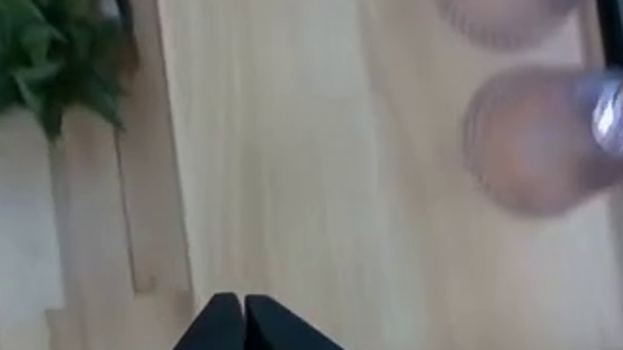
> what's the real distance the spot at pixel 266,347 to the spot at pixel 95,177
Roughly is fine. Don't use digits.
Three hundred thirty-three millimetres
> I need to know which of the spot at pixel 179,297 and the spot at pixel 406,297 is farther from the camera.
The spot at pixel 179,297
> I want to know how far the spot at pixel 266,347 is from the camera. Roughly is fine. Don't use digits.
Eighty-five millimetres
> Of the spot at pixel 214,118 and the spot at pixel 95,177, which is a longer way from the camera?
The spot at pixel 95,177
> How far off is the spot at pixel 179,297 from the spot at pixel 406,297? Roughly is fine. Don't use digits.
One hundred seventy-three millimetres
